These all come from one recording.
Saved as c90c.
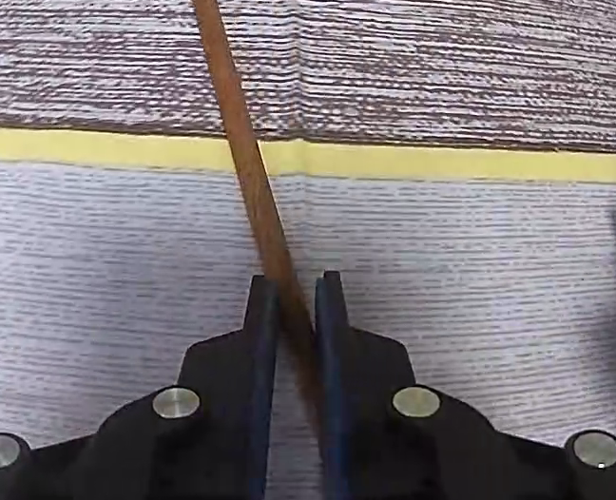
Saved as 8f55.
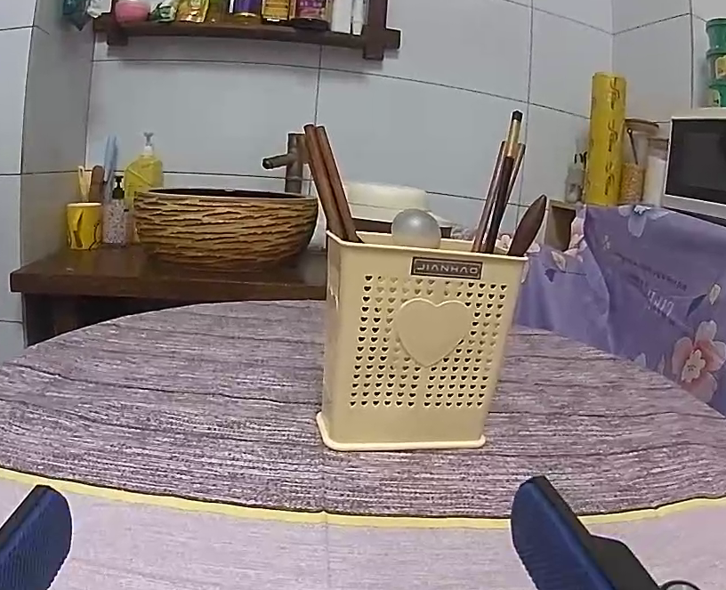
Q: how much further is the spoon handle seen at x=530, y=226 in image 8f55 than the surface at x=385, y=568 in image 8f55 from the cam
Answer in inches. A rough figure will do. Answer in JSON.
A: {"answer_in": 5}
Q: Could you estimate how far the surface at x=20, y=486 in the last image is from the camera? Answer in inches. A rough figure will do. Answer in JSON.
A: {"answer_in": 11}
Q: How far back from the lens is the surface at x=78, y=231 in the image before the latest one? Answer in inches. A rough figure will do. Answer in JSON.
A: {"answer_in": 5}
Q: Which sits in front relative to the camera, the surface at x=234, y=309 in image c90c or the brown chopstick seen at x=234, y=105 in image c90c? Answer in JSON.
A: {"answer": "surface at x=234, y=309 in image c90c"}
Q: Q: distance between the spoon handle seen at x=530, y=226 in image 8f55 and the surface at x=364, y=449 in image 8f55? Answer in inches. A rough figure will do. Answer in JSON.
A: {"answer_in": 8}
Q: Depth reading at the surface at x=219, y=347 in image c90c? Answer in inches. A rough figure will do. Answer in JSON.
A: {"answer_in": 4}
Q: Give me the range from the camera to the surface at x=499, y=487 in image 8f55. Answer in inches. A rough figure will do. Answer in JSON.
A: {"answer_in": 14}
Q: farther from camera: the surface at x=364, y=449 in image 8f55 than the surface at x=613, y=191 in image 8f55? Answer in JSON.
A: {"answer": false}
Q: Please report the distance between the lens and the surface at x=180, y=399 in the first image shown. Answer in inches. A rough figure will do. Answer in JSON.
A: {"answer_in": 3}
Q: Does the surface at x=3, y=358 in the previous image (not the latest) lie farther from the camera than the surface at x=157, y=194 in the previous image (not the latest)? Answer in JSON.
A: {"answer": false}
